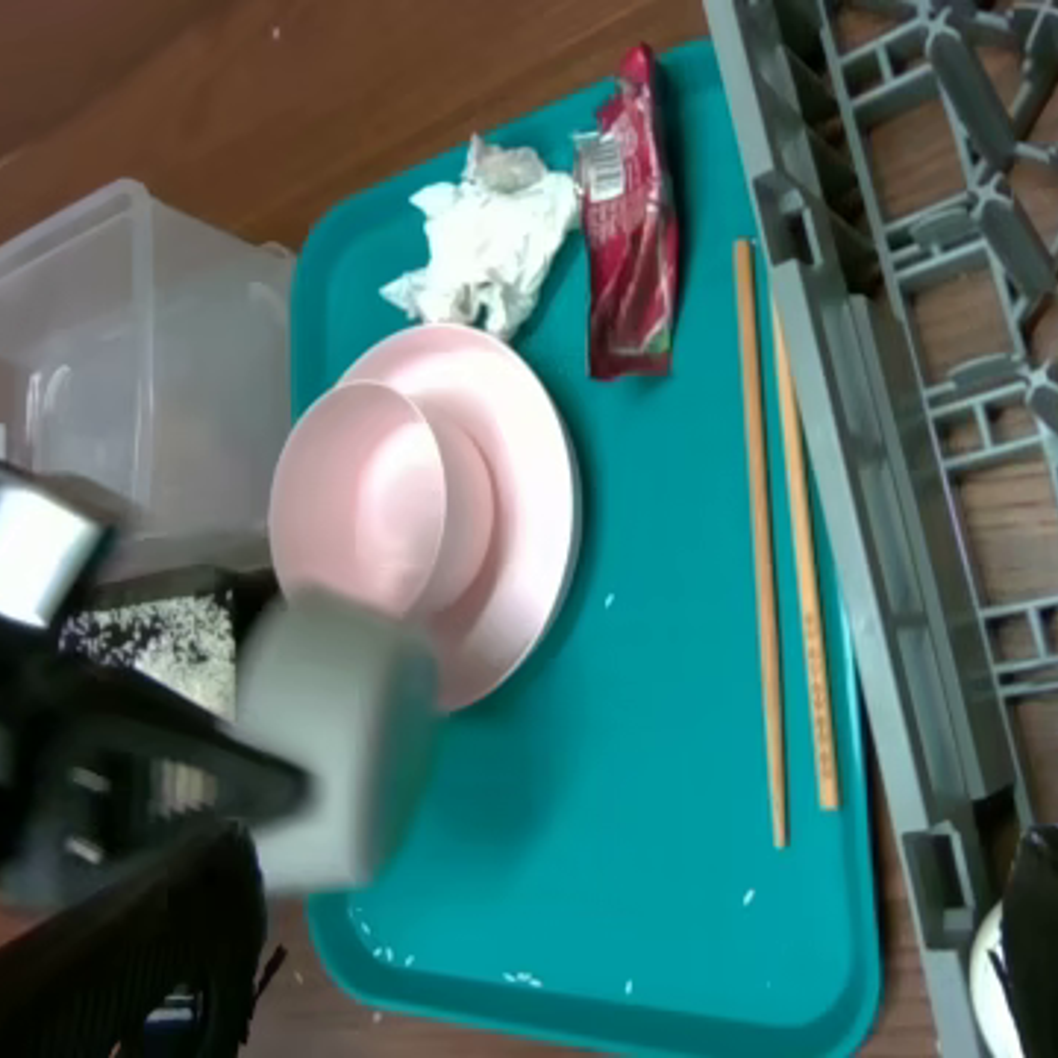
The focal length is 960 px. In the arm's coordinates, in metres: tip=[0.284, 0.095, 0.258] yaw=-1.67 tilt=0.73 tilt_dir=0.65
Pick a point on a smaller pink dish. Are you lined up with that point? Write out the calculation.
Smaller pink dish: at (404, 504)
Spot straight below the gripper: (1039, 691)
Offset right in the picture ≈ -0.281 m
Offset up in the picture ≈ 0.076 m
Picture right, in the arm's axes = (cos(yaw), sin(yaw)) = (cos(-1.67), sin(-1.67)) = (-0.099, -0.995)
Picture up, in the arm's axes = (-sin(yaw), cos(yaw)) = (0.995, -0.099)
Move = offset right · picture right + offset up · picture up = -0.281 · (-0.099, -0.995) + 0.076 · (0.995, -0.099) = (0.103, 0.272) m
Goal = tip + move = (0.284, 0.095) + (0.103, 0.272) = (0.387, 0.367) m
Distance to move = √(0.103² + 0.272²) = 0.291 m
Lined up (within 0.02 m)? 0.291 ≥ 0.02, so no
